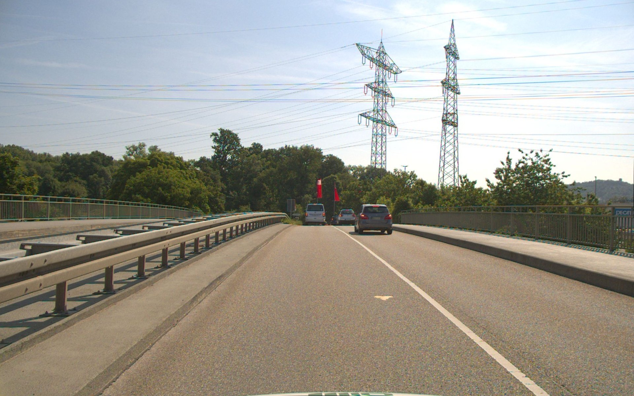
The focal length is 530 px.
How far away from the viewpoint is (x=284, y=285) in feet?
30.7

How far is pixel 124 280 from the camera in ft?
26.0

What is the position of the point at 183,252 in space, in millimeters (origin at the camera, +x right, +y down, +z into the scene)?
(-3131, 1252, 12051)

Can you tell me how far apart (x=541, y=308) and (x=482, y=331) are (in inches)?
73.2

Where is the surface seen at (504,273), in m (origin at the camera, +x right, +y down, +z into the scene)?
(3.88, 1.59, 11.34)

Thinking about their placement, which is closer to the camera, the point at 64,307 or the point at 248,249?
the point at 64,307

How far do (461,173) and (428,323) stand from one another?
144 feet

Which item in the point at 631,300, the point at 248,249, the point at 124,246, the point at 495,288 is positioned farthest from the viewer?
the point at 248,249

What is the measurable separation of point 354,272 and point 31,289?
7.72 meters

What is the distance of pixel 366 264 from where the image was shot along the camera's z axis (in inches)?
500

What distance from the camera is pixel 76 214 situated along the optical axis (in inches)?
1216

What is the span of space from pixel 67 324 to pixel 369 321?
11.2 feet

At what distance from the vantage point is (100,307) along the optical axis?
20.0ft

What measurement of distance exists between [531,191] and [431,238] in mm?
21644

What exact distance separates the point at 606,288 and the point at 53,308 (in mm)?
8826

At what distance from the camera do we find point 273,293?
849cm

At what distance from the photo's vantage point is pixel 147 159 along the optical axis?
76292 millimetres

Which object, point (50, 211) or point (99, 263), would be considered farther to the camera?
point (50, 211)

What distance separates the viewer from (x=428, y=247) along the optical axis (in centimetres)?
1824

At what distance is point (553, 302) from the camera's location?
8101mm

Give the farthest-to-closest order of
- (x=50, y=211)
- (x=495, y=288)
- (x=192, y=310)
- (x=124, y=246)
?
(x=50, y=211), (x=495, y=288), (x=192, y=310), (x=124, y=246)

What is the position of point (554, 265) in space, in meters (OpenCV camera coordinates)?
(5.17, 1.50, 11.86)
